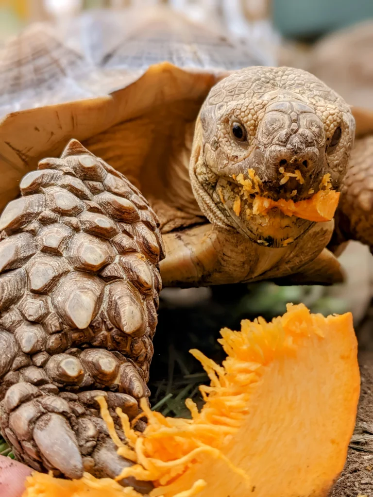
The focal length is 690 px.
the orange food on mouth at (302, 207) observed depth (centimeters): 32.7
